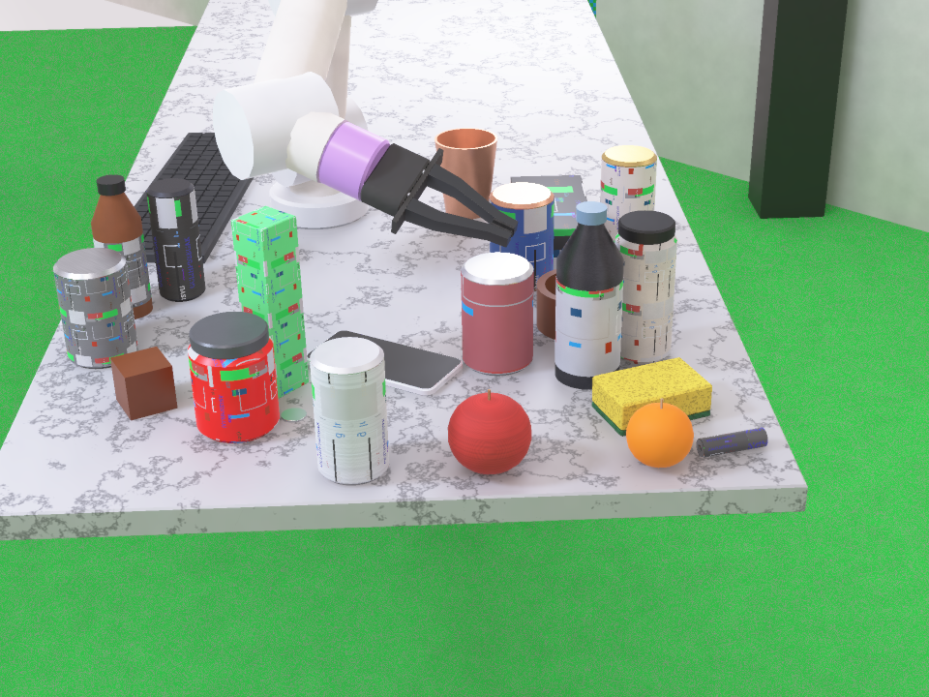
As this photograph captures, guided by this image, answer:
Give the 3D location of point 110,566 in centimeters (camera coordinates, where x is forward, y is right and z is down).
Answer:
(258.2, -63.7, 39.3)

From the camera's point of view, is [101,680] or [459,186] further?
[101,680]

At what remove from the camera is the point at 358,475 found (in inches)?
50.97

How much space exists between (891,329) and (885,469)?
24.35 inches

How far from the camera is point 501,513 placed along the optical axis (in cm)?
129.3

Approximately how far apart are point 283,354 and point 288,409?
0.183ft

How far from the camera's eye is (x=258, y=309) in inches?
55.33

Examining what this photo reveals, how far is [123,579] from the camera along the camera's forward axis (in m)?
2.55

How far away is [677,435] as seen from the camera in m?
1.29

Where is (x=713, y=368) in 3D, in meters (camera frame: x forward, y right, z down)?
(1.487, 0.259, 0.021)

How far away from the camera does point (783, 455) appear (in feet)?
4.38

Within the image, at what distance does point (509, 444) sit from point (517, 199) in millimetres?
420

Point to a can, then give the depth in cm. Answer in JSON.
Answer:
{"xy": [349, 410], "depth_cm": 126.2}

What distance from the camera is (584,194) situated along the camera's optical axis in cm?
181.8

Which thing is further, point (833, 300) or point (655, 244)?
point (833, 300)

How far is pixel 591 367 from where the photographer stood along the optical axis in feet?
4.72

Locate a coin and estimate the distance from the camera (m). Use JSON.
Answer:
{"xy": [293, 414], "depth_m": 1.413}

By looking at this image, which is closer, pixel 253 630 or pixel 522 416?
pixel 522 416

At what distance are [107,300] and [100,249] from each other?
0.07m
